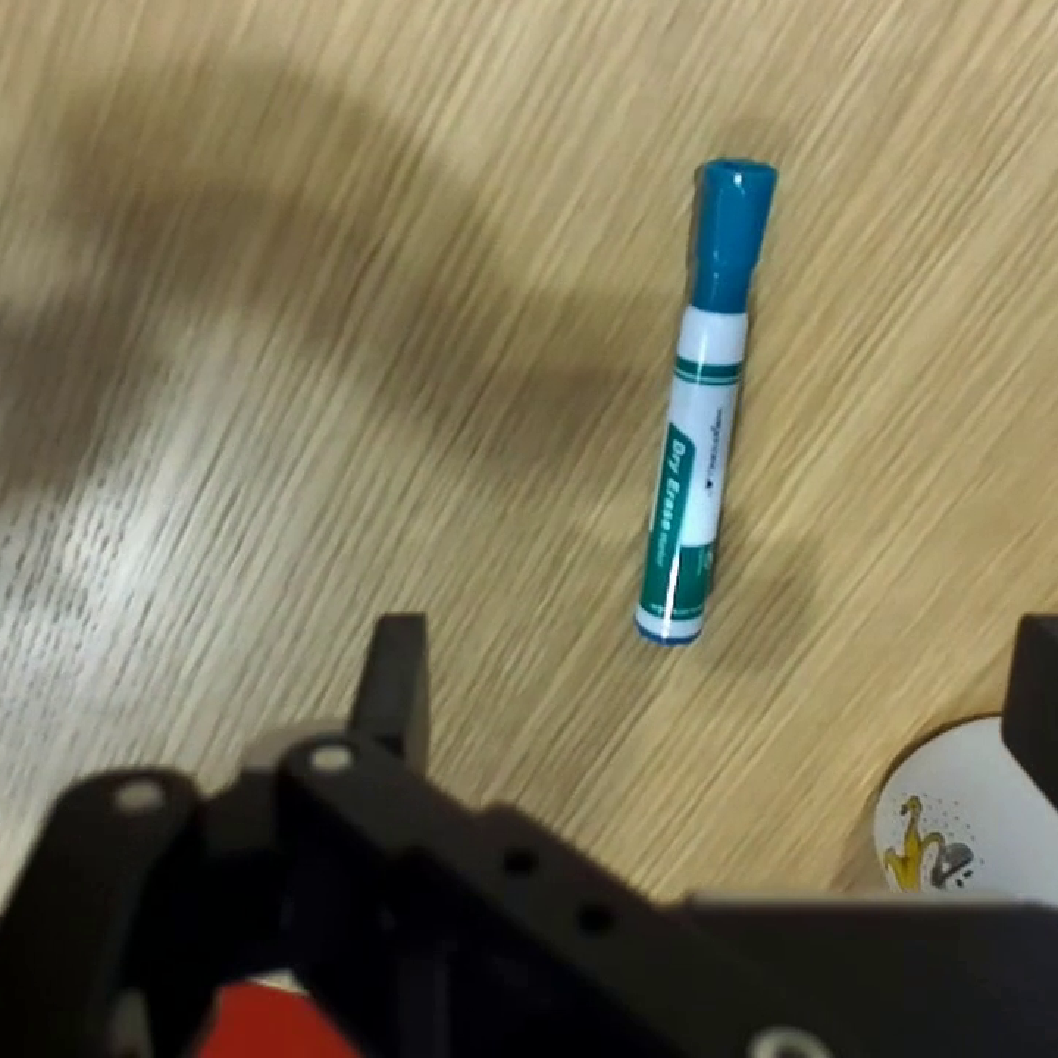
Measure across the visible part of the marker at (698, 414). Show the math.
Actual size ≈ 12.7 cm
Edge pixels: (661, 644), (740, 161)
Size in pixels = sqrt((740 - 661)^2 + (644 - 161)^2) = 489 px
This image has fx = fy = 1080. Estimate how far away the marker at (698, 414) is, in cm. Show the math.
Depth = focal length * actual size / size in pixels = 1080 * 12.7 / 489 = 28.0 cm
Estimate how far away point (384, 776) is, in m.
0.113
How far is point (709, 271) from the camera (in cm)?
25.8
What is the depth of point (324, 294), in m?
0.266
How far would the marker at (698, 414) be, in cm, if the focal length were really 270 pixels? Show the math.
Depth = focal length * actual size / size in pixels = 270 * 12.7 / 489 = 7.0 cm
